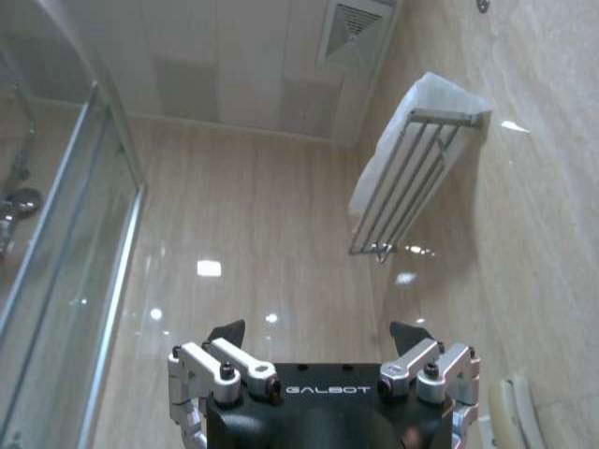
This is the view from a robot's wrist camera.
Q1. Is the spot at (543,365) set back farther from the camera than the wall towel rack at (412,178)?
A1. no

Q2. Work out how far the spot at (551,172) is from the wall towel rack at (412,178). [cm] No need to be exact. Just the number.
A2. 37

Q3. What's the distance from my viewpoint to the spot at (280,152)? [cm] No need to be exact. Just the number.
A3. 167

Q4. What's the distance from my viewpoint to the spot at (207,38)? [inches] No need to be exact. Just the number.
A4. 53

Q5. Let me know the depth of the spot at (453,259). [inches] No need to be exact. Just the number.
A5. 35

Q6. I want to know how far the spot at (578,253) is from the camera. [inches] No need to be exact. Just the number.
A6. 21

